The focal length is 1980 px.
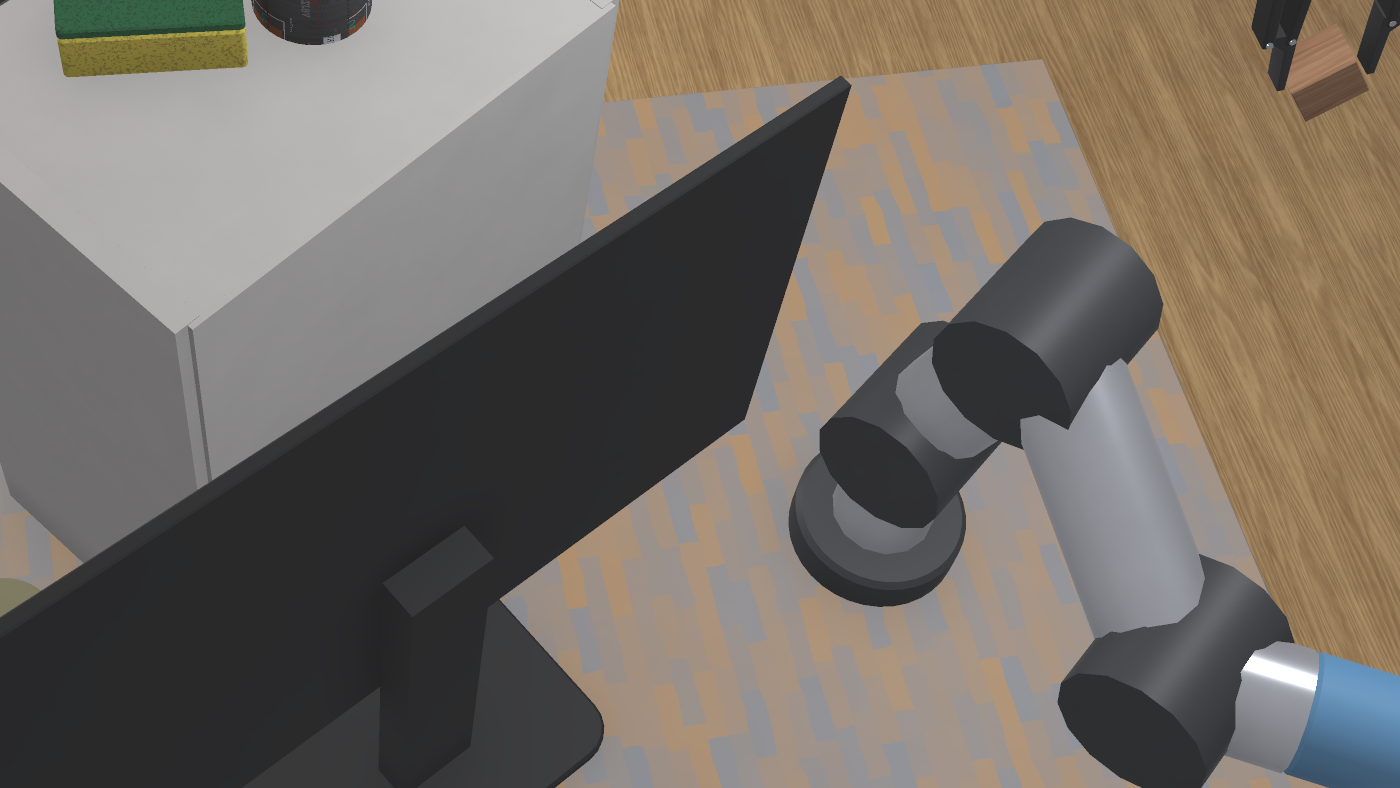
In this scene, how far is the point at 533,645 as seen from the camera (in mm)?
1329

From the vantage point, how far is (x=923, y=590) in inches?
54.53

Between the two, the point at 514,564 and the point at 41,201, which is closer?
the point at 41,201

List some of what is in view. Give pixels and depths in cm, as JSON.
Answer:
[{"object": "monitor", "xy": [409, 518], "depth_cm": 100.8}]

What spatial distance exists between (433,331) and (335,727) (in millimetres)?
287

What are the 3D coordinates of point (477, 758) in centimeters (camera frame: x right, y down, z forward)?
(-14.4, 23.5, 128.2)

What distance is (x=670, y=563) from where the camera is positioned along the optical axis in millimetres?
1387

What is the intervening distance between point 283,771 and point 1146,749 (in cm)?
53.7

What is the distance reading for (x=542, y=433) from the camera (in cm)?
105.5

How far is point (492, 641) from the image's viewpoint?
1326 millimetres

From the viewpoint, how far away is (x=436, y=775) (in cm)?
127.2

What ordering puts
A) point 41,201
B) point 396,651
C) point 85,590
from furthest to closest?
point 396,651 → point 41,201 → point 85,590

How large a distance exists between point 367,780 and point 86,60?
50.5 centimetres

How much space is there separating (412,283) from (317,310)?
0.085m

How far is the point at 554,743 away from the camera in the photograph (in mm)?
1295

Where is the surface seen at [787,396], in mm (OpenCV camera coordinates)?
(65, 2, 1474)

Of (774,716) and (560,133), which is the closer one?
(560,133)

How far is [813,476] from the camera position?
4.594 feet
